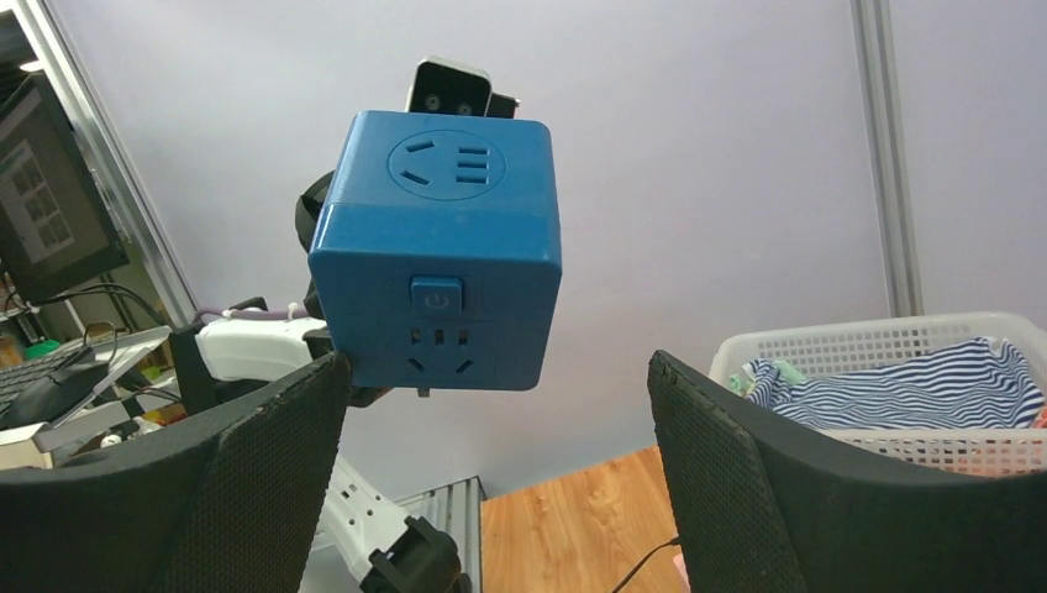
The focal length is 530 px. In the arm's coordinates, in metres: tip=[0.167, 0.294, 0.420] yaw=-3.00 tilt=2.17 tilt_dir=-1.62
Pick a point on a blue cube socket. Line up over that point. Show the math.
Blue cube socket: at (433, 253)
Going straight down, the gripper lands at: (497, 363)
Gap right in the picture ≈ -0.004 m
Gap up in the picture ≈ -0.019 m, after correcting for the viewing angle (in raw pixels, the point is above the landing spot)
Picture right, in the arm's axes = (cos(yaw), sin(yaw)) = (cos(-3.00), sin(-3.00)) = (-0.990, -0.141)
Picture up, in the arm's axes = (-sin(yaw), cos(yaw)) = (0.141, -0.990)
Move = gap right × picture right + gap up × picture up = -0.004 × (-0.990, -0.141) + (-0.019) × (0.141, -0.990) = (0.001, 0.019) m
New position = tip + move = (0.167, 0.294) + (0.001, 0.019) = (0.168, 0.313) m
Length of the move = √(0.001² + 0.019²) = 0.019 m
Lined up already (within 0.02 m)? 0.019 < 0.02, so yes
